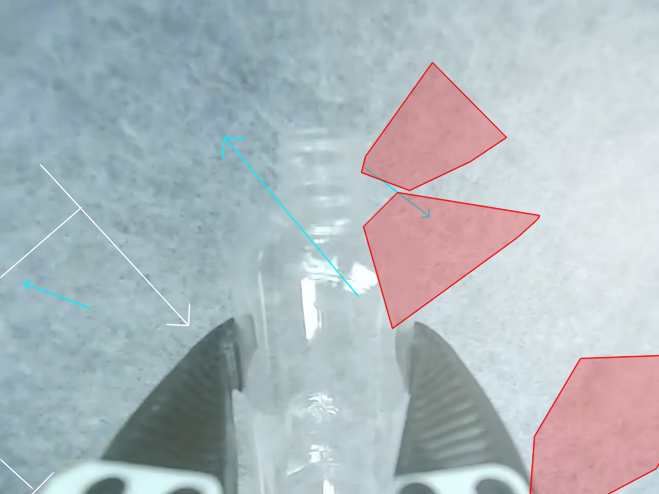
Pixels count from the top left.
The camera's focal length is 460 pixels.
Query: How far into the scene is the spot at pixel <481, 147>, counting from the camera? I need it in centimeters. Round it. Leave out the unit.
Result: 14
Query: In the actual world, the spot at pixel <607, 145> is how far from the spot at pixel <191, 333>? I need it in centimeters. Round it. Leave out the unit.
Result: 14
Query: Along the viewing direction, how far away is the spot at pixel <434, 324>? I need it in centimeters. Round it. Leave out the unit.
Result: 16
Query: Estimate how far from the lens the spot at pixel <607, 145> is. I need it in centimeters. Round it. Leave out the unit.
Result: 14
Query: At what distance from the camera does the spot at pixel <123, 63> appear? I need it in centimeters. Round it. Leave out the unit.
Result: 12
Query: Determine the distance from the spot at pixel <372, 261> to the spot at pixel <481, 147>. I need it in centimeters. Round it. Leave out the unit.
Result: 5
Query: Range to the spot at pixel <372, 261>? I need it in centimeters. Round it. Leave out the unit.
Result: 14
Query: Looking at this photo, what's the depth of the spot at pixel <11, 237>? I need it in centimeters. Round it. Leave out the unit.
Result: 14
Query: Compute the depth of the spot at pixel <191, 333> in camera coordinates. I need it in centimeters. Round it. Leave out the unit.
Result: 15
